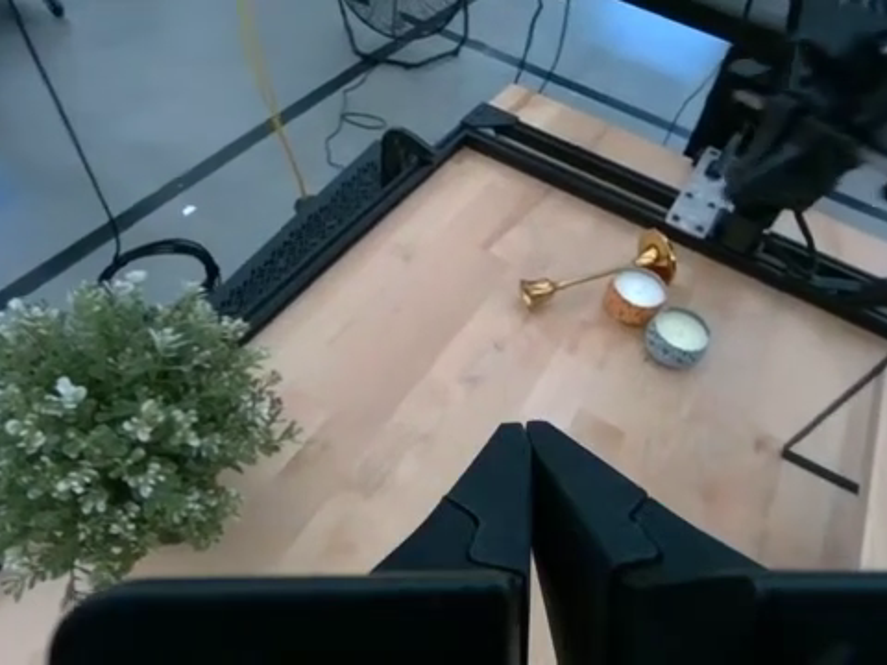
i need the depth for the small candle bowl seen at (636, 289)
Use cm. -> It's 63.0 cm away.
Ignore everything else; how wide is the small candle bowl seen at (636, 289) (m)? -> 0.056 m, roughly.
